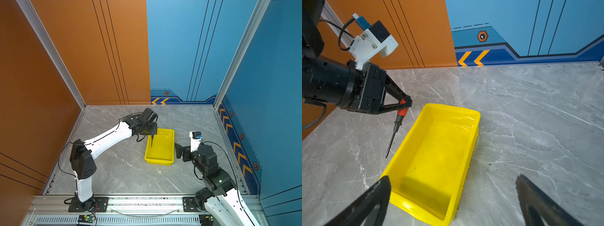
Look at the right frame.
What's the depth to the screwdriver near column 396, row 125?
In this image, the depth of the screwdriver near column 396, row 125 is roughly 25.9 cm.
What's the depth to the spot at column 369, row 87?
In this image, the depth of the spot at column 369, row 87 is roughly 17.3 cm.
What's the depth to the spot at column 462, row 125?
In this image, the depth of the spot at column 462, row 125 is roughly 40.4 cm.
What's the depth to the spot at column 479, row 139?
In this image, the depth of the spot at column 479, row 139 is roughly 37.4 cm.
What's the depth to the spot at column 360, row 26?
In this image, the depth of the spot at column 360, row 26 is roughly 20.3 cm.
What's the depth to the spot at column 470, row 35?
In this image, the depth of the spot at column 470, row 35 is roughly 54.3 cm.
